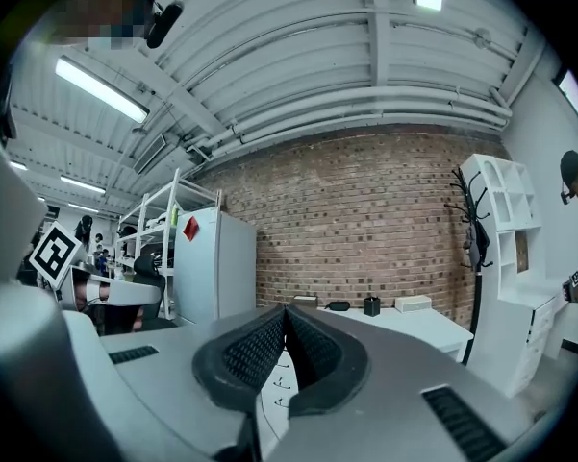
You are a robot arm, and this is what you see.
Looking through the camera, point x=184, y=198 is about 1474 millimetres away.
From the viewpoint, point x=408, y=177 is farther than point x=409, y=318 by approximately 368 millimetres.
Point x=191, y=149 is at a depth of 1609 millimetres.
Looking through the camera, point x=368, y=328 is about 72 millimetres away.
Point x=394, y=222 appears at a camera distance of 1072 millimetres.
